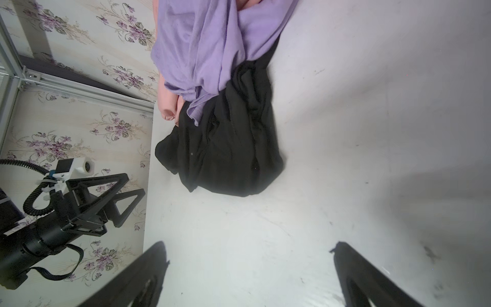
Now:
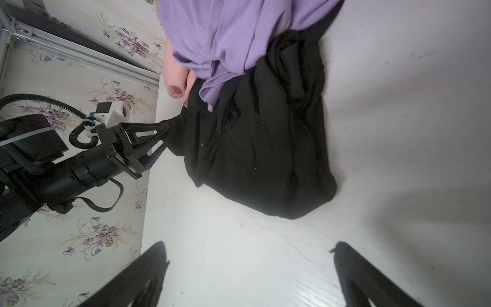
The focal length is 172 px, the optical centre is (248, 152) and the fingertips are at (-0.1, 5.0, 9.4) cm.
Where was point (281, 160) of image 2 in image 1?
[247, 152]
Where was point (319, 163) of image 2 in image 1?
[269, 149]
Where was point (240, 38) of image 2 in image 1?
[212, 69]
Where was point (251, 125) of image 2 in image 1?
[226, 131]
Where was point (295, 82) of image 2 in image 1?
[251, 96]
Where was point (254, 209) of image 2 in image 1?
[233, 196]
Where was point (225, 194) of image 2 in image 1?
[211, 189]
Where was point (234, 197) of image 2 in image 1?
[219, 190]
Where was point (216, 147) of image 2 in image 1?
[203, 154]
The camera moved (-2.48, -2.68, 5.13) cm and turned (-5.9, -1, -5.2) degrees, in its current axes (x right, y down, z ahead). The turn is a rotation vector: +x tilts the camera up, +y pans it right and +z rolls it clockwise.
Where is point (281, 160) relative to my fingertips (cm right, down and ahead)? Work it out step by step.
In image 1: (247, 152)
Lens distortion: small
Corrected for the turn = (247, 152) rotated by (5.9, 1, 5.2) degrees = (251, 134)
Parallax in x = 251 - 281 = -30 px
Pixels from centre = 251 - 248 = 3 px
Depth = (focal length × move right - pixels from centre × move ahead) / parallax = (172 × (-2.48) - 3 × 5.13) / (-30) = (-426.56 - 15.39) / (-30) = -441.95 / (-30) = 14.7 cm
Right of the camera = (x - centre x) × depth / focal length = (281 - 248) × 14.7 / 172 = 2.8 cm
Down from the camera = (y - centre y) × depth / focal length = (160 - 152) × 14.7 / 172 = 0.7 cm
Offset = (right, down, depth) - fingertips = (2.8, 0.7, 14.7) - (-0.1, 5.0, 9.4) = (2.9, -4.3, 5.3) cm
Between the fingers? no
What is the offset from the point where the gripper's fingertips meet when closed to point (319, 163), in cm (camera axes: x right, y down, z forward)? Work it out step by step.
In image 1: (269, 149)
Lens distortion: small
Corrected for the turn = (269, 149) rotated by (5.9, 1, 5.2) degrees = (273, 133)
Parallax in x = 273 - 319 = -46 px
Pixels from centre = 273 - 248 = 25 px
Depth = (focal length × move right - pixels from centre × move ahead) / parallax = (172 × (-2.48) - 25 × 5.13) / (-46) = (-426.56 - 128.25) / (-46) = -554.81 / (-46) = 12.1 cm
Right of the camera = (x - centre x) × depth / focal length = (319 - 248) × 12.1 / 172 = 5.0 cm
Down from the camera = (y - centre y) × depth / focal length = (163 - 152) × 12.1 / 172 = 0.8 cm
Offset = (right, down, depth) - fingertips = (5.0, 0.8, 12.1) - (-0.1, 5.0, 9.4) = (5.1, -4.2, 2.7) cm
Between the fingers? no
